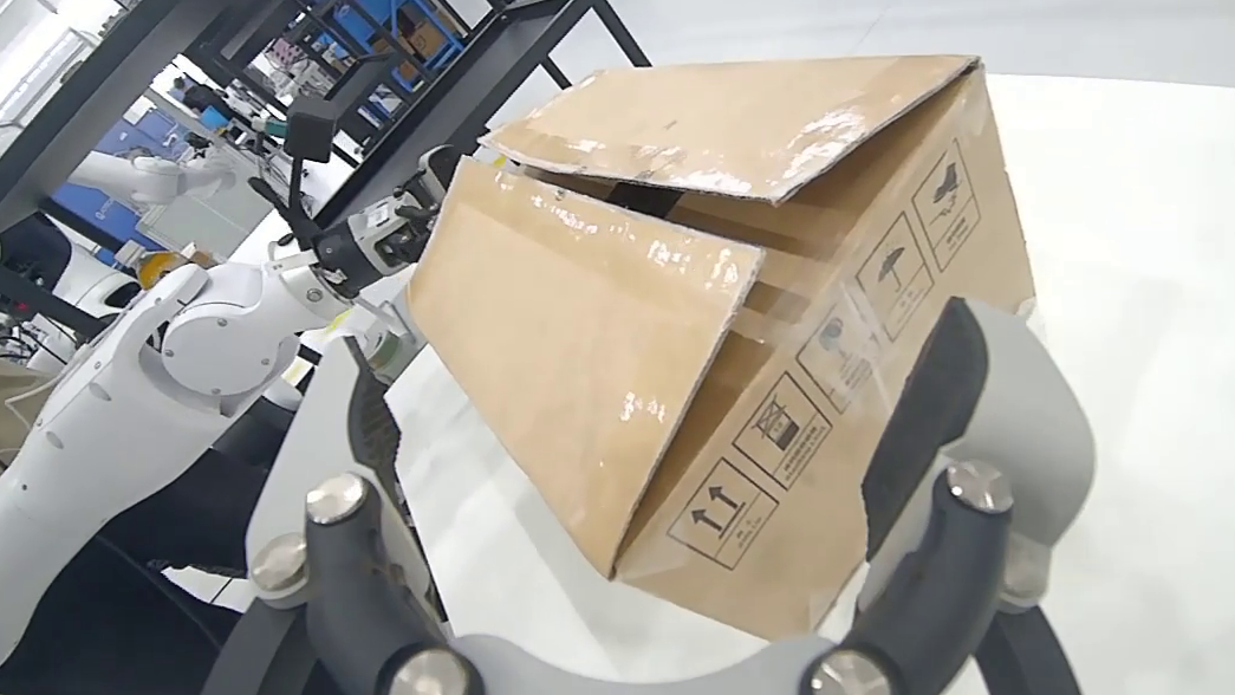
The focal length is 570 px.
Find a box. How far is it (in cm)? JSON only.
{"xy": [693, 372], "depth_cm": 18.6}
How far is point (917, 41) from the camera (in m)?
1.519
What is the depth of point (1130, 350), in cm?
27.6
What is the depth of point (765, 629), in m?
0.258
